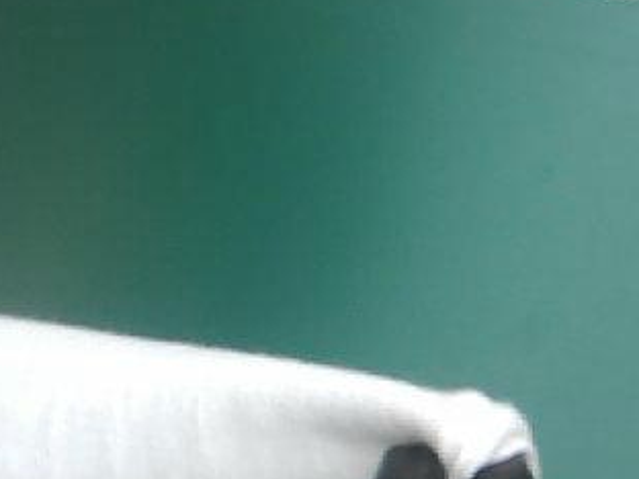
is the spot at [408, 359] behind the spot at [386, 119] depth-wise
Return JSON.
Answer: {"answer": false}
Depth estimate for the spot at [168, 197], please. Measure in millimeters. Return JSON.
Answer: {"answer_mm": 568}
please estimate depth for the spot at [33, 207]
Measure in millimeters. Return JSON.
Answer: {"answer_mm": 575}
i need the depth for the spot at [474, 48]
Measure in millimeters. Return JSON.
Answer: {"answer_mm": 601}
